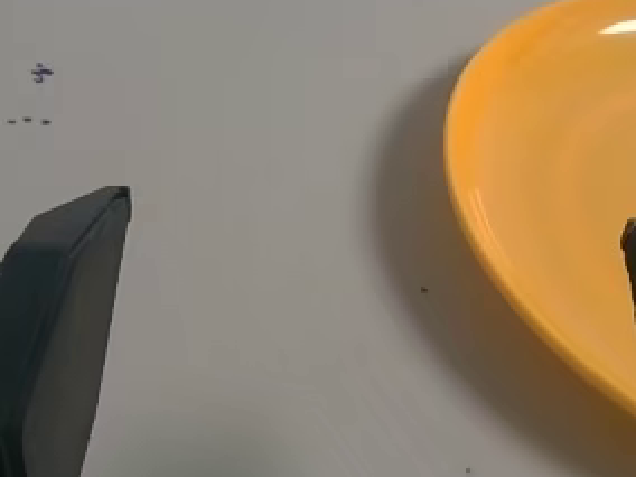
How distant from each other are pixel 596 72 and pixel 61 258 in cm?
21.5

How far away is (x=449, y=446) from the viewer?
197mm

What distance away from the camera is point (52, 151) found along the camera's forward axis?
10.44 inches

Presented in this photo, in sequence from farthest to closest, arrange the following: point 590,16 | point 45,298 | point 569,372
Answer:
point 590,16, point 569,372, point 45,298

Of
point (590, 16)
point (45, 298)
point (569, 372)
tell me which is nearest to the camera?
point (45, 298)

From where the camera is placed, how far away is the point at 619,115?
10.41 inches

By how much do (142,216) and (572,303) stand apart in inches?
4.60

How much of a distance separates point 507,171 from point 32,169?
0.451 ft

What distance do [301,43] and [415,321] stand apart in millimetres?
119

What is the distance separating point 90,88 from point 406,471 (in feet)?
0.535

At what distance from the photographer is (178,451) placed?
19.8 cm

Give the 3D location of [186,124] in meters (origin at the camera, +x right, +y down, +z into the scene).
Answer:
(-0.041, -0.035, 0.271)

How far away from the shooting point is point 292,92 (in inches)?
10.96

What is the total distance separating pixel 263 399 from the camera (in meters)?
0.207

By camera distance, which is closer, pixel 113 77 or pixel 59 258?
pixel 59 258

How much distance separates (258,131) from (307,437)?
104mm

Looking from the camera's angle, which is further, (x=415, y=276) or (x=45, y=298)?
(x=415, y=276)

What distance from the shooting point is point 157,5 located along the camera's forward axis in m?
0.316

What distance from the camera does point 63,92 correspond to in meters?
0.283

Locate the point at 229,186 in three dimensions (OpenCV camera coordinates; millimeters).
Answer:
(-26, -15, 253)

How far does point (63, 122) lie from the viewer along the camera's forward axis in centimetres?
27.4

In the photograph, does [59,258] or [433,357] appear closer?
[59,258]

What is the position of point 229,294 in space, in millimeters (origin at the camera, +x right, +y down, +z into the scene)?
(-23, 14, 228)
